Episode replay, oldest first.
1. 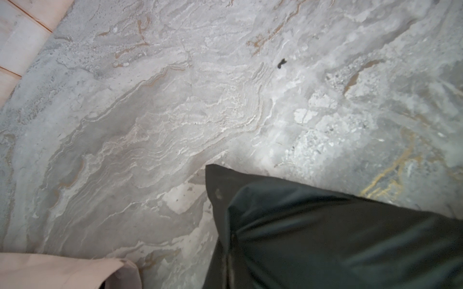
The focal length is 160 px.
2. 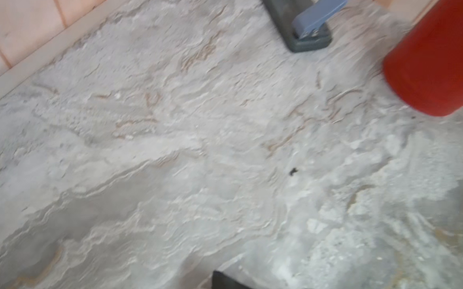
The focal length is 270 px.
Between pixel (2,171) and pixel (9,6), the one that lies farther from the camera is pixel (9,6).
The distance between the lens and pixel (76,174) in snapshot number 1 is 14.2 cm.
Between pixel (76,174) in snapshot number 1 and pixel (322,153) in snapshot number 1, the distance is 20.4 cm.
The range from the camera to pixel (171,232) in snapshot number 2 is 19.1 cm.
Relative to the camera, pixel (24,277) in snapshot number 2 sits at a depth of 15.4 cm.
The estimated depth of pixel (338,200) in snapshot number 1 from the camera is 11.8 cm.
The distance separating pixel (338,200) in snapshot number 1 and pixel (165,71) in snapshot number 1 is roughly 17.2 cm.
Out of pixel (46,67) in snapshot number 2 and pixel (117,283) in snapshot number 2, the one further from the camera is pixel (46,67) in snapshot number 2.
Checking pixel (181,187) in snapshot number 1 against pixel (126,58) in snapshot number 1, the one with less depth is pixel (181,187) in snapshot number 1.
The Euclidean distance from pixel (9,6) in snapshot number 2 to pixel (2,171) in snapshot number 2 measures 13.8 cm.
